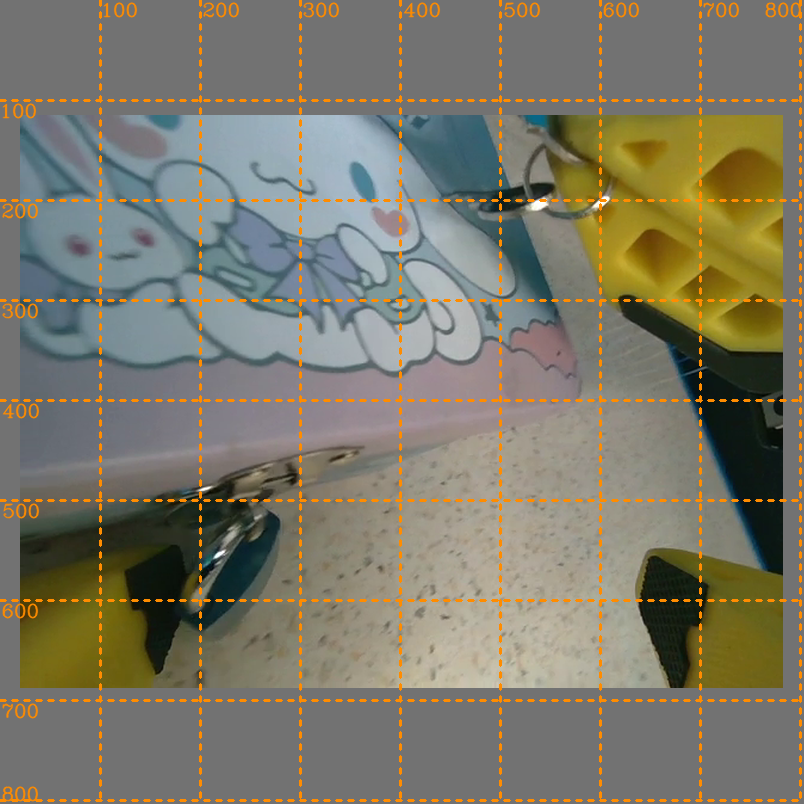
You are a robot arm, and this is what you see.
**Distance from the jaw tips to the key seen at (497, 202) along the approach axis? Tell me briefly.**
Roughly 3.5 cm.

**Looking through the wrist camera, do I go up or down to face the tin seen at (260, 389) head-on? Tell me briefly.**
Needs to go up.

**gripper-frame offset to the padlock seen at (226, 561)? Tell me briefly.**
Should be 3.4 cm left, 0.8 cm up and 0.6 cm back.

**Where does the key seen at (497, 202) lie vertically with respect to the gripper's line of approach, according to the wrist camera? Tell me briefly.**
Moving 6.6 cm up aligns it.

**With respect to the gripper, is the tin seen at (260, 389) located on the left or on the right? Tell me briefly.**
Looks like left.

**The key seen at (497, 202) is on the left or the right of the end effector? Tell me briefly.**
Right, I think.

